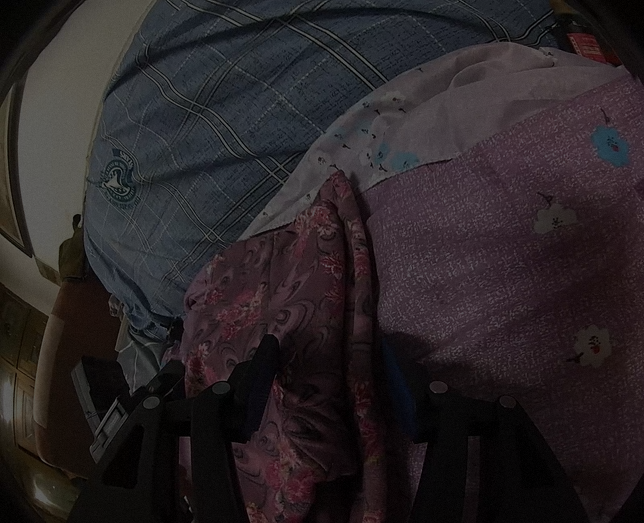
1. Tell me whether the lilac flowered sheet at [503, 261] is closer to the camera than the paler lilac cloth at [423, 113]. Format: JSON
{"answer": true}
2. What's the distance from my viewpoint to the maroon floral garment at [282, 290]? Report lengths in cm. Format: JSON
{"answer_cm": 17.1}
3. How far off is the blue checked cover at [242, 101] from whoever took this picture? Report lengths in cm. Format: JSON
{"answer_cm": 21.4}
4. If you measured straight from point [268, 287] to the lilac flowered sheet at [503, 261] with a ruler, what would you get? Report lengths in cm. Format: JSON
{"answer_cm": 16.0}
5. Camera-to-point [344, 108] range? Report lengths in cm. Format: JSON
{"answer_cm": 20.1}
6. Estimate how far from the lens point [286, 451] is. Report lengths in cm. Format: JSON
{"answer_cm": 9.0}
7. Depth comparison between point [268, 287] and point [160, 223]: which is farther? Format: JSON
{"answer": "point [160, 223]"}
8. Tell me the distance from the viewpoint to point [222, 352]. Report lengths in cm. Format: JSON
{"answer_cm": 18.2}
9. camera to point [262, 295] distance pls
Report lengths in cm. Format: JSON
{"answer_cm": 19.1}
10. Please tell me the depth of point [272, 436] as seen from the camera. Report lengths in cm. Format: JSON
{"answer_cm": 11.2}
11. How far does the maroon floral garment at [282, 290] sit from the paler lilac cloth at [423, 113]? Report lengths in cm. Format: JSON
{"answer_cm": 16.1}
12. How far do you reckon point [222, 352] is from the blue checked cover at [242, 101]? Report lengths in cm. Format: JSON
{"answer_cm": 25.8}
